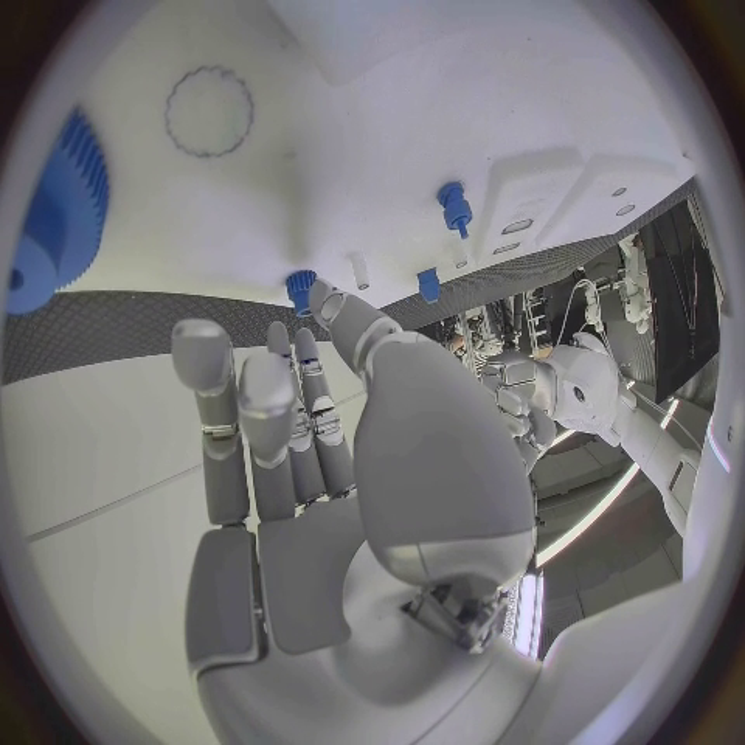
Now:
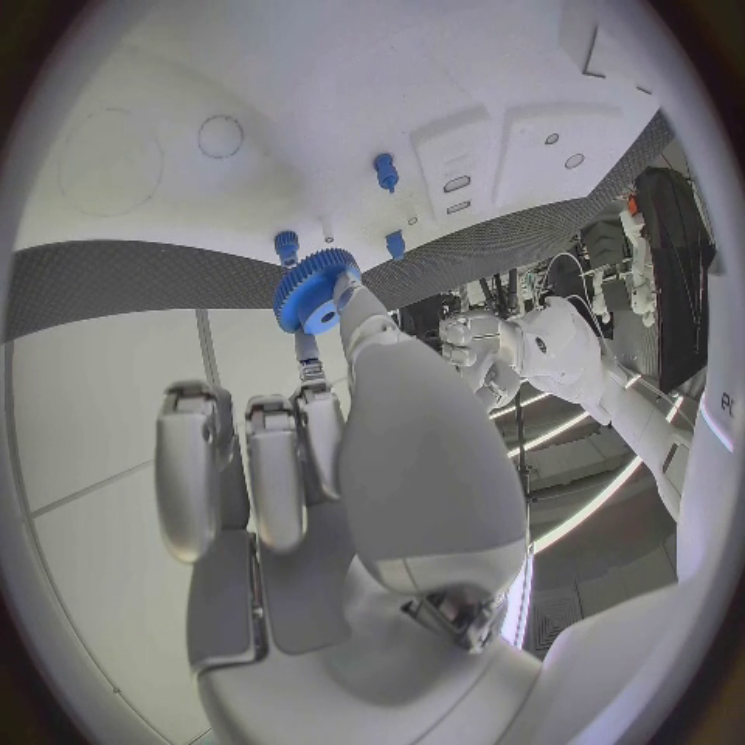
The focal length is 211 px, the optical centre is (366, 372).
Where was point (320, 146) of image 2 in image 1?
[379, 157]
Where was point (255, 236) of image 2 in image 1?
[263, 282]
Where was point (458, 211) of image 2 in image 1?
[504, 252]
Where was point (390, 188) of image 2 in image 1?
[461, 230]
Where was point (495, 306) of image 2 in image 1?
[501, 328]
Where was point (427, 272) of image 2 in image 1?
[445, 303]
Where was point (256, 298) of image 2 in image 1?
[258, 338]
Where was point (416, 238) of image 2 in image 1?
[449, 275]
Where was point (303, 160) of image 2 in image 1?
[348, 175]
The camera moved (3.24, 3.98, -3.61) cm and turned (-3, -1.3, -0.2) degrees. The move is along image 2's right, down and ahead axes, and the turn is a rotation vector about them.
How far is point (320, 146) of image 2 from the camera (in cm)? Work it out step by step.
In image 1: (379, 157)
Lens distortion: too large to triangulate
Depth by eye ≈ 9.2 cm
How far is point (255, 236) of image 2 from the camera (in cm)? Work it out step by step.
In image 1: (263, 282)
Lens distortion: too large to triangulate
Depth by eye ≈ 14.9 cm
